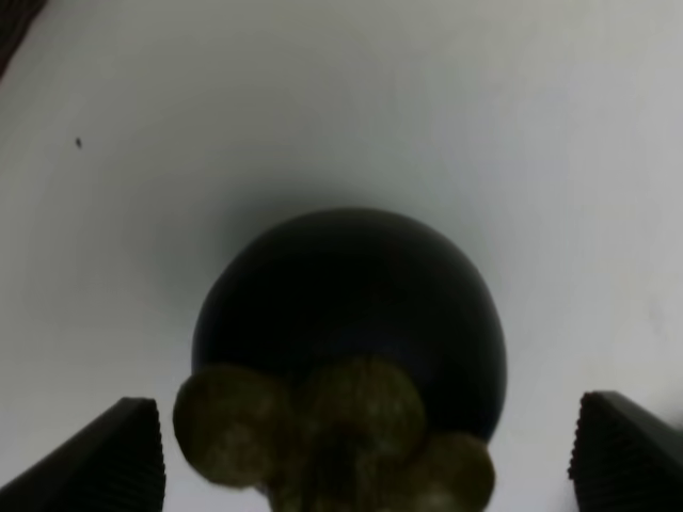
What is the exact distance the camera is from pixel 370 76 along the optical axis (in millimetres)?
133

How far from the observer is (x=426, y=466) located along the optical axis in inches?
3.75

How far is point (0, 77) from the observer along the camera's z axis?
0.129 meters

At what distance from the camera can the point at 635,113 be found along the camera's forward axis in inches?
5.45

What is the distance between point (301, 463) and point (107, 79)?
0.085 m

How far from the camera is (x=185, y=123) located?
133mm

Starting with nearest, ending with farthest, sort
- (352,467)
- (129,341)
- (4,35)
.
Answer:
(352,467) < (4,35) < (129,341)

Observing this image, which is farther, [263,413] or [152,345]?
[152,345]

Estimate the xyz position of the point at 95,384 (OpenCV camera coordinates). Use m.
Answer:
(-0.057, 0.029, 0.148)

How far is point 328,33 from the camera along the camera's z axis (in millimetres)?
130

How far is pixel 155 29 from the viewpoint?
128 millimetres

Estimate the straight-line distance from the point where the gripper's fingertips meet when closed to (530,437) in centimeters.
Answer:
5.5

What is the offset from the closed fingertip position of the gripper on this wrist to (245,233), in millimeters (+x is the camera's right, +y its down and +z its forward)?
(-25, -36, 16)

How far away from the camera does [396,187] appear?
0.457 ft

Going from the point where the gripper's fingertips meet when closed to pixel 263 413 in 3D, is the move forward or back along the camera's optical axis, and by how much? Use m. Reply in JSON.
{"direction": "back", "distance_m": 0.026}

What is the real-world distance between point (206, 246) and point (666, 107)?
103mm

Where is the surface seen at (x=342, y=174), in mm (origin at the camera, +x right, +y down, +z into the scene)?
(-1, -18, 138)

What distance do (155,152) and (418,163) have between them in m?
0.055

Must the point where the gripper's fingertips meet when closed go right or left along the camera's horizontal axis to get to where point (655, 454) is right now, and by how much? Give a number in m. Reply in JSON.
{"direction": "right", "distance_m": 0.041}

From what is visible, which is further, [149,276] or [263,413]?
[149,276]

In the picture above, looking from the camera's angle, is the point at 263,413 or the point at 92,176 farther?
the point at 92,176

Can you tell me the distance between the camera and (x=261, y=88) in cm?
13.2

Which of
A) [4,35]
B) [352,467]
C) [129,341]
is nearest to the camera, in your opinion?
[352,467]

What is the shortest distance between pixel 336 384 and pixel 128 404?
0.043 m

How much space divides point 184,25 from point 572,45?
78mm

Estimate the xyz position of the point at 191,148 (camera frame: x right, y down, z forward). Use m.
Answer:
(-0.032, -0.023, 0.135)
